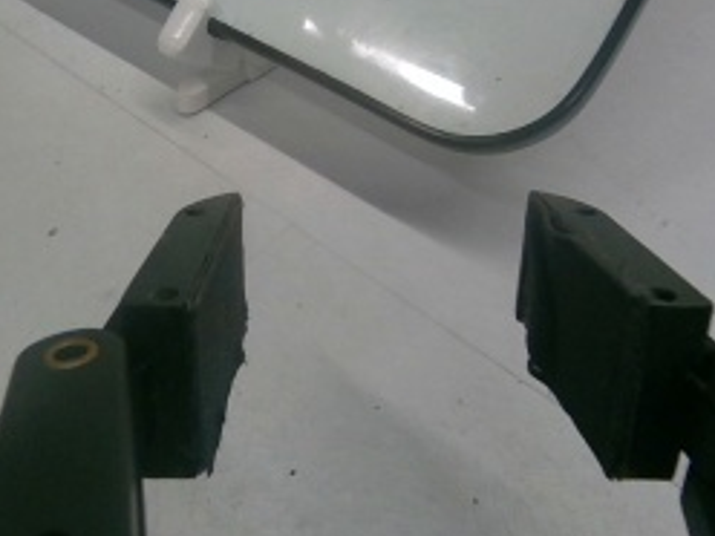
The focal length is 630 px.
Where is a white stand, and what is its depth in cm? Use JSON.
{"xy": [229, 67], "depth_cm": 21.2}
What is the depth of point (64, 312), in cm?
16.3
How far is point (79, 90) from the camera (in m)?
0.22
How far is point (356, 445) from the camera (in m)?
0.14
